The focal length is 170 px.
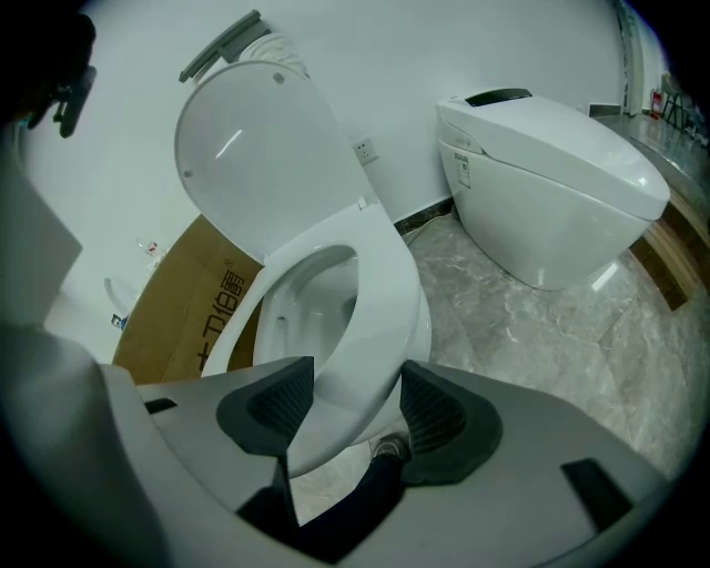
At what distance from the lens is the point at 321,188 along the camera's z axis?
31.5 cm

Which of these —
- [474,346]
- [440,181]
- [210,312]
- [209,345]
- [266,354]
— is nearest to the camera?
[266,354]

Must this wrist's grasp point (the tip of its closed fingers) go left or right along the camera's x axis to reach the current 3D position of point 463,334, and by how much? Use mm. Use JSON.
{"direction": "right", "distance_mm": 357}

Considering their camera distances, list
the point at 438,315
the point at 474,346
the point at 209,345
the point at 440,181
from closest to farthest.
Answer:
1. the point at 209,345
2. the point at 474,346
3. the point at 438,315
4. the point at 440,181

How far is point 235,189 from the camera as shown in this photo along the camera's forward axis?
0.941 feet

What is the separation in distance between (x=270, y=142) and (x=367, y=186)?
20.9 centimetres

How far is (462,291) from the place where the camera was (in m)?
0.560

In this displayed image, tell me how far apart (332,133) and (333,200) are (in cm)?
13.1

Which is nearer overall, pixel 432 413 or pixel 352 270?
pixel 432 413

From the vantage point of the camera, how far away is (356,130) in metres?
0.467

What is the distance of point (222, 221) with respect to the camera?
1.075ft

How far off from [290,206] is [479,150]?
46.6 centimetres

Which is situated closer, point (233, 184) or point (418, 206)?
point (233, 184)

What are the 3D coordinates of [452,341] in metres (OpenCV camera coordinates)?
(0.314, 0.209, 0.490)

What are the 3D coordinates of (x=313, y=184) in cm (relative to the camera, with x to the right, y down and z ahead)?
(-8.7, -18.8, 30.8)

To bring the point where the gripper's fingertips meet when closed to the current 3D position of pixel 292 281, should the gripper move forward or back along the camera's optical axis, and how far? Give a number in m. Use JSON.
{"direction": "forward", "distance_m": 0.290}

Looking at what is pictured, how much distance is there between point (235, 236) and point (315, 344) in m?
0.338

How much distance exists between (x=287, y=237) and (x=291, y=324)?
0.215 m

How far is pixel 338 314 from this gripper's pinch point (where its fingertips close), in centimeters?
38.1

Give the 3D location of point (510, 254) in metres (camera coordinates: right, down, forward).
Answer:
(0.488, -0.073, 0.418)

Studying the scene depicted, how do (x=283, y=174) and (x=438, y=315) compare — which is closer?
(x=283, y=174)

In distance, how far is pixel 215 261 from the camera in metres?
0.466

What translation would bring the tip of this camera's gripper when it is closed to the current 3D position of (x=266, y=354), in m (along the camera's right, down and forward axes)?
(-0.146, 0.078, 0.145)

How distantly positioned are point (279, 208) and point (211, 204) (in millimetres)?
168

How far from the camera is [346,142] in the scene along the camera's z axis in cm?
25.4

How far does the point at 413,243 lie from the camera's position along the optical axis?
2.597 ft

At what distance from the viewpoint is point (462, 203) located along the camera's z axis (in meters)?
0.532
